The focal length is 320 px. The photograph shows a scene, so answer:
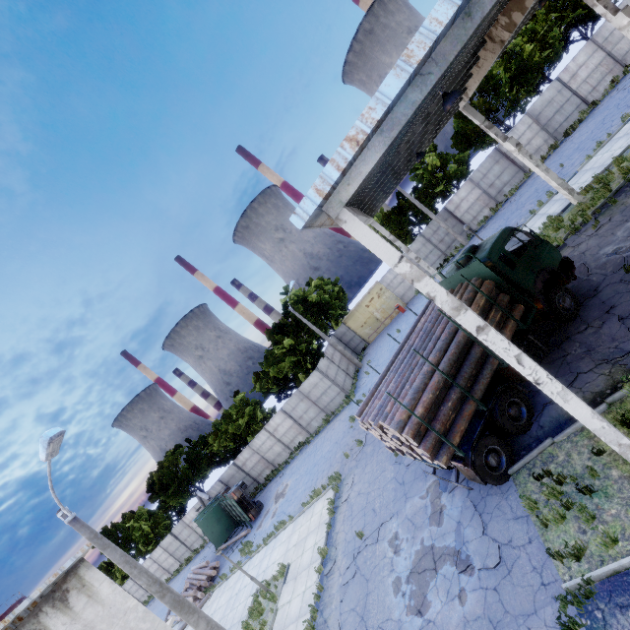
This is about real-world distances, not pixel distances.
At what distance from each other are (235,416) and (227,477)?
6.46m

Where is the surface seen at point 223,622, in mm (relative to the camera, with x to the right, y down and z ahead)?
(-5018, 16953, 17359)

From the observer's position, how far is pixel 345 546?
1272 cm

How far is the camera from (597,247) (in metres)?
12.2

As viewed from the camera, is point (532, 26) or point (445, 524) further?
point (532, 26)

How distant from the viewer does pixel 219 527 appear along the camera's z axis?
2808 cm

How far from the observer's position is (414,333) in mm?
11469

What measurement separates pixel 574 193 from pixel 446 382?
547 inches

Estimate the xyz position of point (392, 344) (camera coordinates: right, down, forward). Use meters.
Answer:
(6.60, 2.48, 26.91)

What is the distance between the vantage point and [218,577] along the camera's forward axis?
77.2ft

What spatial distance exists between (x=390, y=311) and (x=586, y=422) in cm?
2709

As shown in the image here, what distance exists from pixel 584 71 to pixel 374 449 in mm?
32428

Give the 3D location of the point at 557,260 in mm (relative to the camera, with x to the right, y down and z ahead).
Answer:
(8359, -1882, 10852)

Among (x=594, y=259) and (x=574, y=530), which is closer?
(x=574, y=530)

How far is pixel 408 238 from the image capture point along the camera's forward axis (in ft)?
106

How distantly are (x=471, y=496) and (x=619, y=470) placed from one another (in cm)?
383

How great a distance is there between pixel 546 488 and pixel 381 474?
799cm

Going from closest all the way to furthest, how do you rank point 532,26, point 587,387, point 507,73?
point 587,387 → point 532,26 → point 507,73

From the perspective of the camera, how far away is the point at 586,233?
13500mm

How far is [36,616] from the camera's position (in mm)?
10727

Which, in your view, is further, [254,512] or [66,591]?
[254,512]

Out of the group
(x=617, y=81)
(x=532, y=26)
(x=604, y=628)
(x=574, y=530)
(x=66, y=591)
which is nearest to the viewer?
(x=604, y=628)

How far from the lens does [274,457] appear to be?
30203 mm
